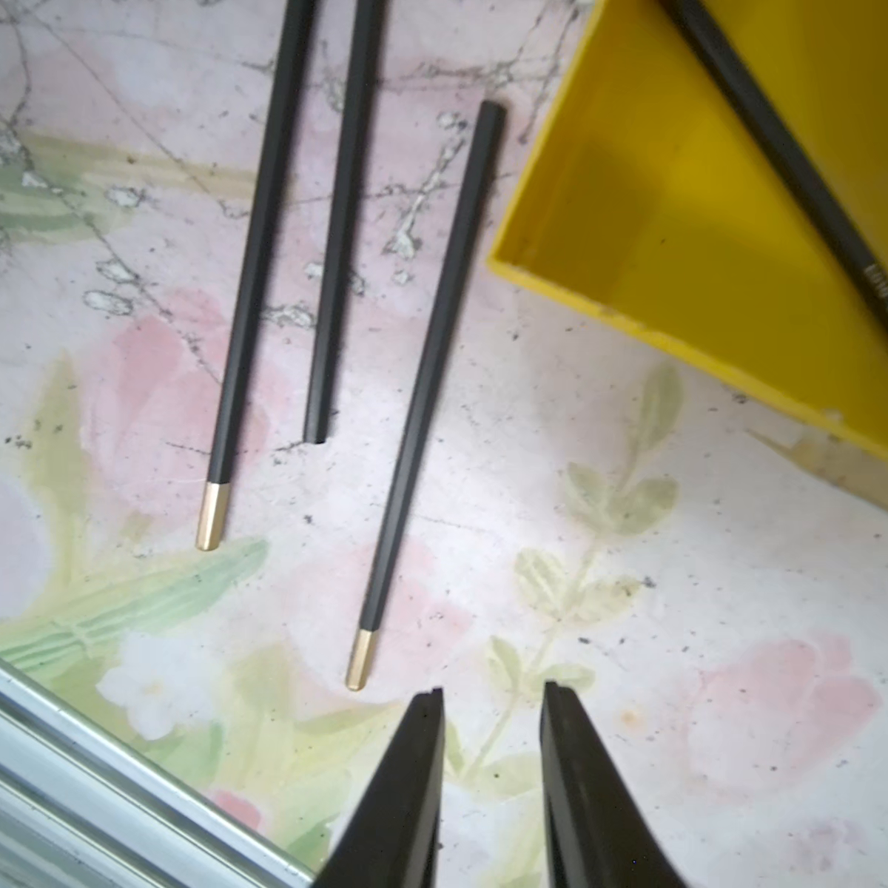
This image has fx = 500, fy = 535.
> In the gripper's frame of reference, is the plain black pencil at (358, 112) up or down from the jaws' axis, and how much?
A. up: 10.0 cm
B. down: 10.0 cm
A
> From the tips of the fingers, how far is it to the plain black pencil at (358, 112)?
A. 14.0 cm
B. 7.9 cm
A
